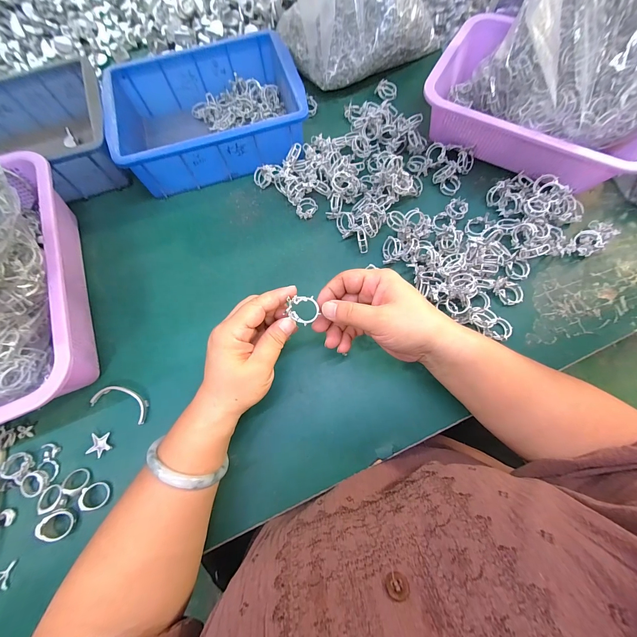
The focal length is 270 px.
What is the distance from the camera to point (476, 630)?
13.2 cm

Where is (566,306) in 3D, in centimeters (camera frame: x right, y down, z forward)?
(28.7, -1.4, 31.7)

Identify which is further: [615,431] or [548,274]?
[548,274]

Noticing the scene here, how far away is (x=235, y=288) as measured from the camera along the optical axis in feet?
1.124

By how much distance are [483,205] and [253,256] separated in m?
0.310

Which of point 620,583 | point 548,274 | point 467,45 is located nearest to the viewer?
point 620,583

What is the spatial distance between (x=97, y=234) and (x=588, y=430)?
58.1 centimetres

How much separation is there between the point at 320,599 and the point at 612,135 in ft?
1.684

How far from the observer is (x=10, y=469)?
27.6 cm

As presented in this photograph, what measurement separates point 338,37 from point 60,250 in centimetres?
45.6

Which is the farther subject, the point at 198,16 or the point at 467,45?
the point at 198,16

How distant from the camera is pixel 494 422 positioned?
10.08 inches

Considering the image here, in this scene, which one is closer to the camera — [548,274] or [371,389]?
[371,389]

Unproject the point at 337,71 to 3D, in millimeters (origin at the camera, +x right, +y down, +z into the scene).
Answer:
(27, -359, 399)

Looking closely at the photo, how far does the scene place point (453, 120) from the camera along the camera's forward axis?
13.54 inches

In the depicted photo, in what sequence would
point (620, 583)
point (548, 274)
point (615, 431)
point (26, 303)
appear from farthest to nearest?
point (548, 274), point (26, 303), point (615, 431), point (620, 583)

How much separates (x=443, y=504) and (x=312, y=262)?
27.0 centimetres

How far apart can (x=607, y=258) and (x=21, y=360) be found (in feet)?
2.095

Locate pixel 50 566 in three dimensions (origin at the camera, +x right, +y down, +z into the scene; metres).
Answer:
(-0.252, 0.234, 0.258)

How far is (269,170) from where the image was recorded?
1.221 feet

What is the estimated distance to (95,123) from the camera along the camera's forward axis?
0.343 m

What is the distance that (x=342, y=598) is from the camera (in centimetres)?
15.7

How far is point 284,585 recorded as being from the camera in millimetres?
170
